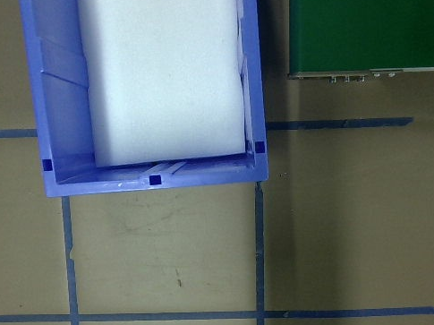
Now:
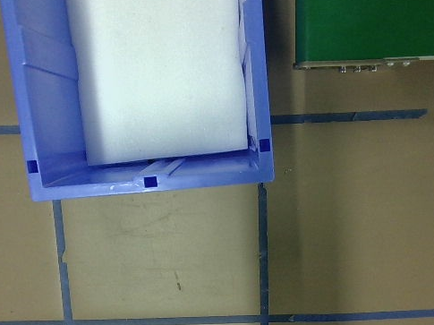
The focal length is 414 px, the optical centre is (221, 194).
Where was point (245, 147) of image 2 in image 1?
[243, 151]
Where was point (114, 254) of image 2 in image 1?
[118, 251]
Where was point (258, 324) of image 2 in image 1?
[254, 320]
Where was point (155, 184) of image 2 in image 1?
[159, 182]
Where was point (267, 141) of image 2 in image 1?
[262, 143]
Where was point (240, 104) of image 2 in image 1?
[238, 111]
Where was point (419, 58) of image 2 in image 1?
[403, 70]
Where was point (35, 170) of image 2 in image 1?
[50, 168]
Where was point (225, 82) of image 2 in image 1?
[225, 91]
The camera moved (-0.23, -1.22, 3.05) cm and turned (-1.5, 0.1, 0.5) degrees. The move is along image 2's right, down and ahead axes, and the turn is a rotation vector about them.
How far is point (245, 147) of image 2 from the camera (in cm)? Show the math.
Same point in image 1: (243, 151)
Lens distortion: small
With the camera's turn undone = (243, 151) rotated by (1.5, -0.1, -0.5) degrees = (242, 140)
Parallax in y = 140 - 147 = -7 px, too small to triangulate
Depth by eye ≈ 43.1 cm
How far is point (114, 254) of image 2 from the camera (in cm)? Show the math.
Same point in image 1: (118, 251)
Lens distortion: small
With the camera's turn undone = (118, 251) rotated by (1.5, -0.1, -0.5) degrees = (118, 241)
Parallax in y = 241 - 254 = -13 px
Pixels from centre = 241 - 194 = 47 px
Depth = (focal length · move down - pixels from centre · move ahead) / parallax = (414 · (-1.22) - 47 · 3.05) / (-13) = (-505.08 - 143.35) / (-13) = -648.43 / (-13) = 49.9 cm
